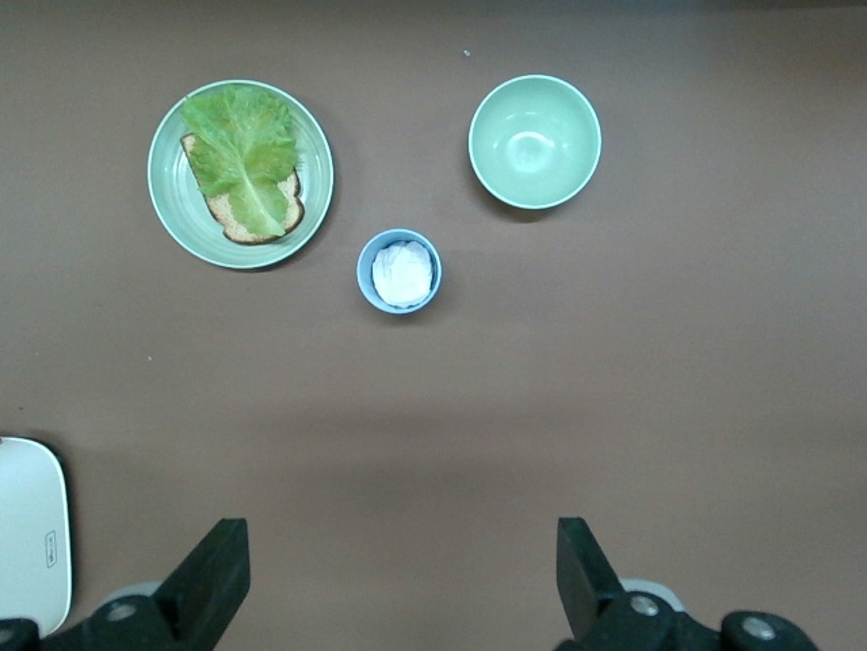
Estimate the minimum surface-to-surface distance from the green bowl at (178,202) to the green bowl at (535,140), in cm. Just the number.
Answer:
14.7
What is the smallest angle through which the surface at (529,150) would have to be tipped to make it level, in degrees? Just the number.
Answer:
7
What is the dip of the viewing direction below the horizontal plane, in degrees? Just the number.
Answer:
87
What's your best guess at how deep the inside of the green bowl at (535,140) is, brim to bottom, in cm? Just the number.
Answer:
4.3
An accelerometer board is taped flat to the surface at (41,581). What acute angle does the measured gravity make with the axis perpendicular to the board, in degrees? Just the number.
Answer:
88
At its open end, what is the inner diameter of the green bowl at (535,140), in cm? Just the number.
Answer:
12.4
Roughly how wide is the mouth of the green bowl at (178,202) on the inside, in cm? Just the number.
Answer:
17.6
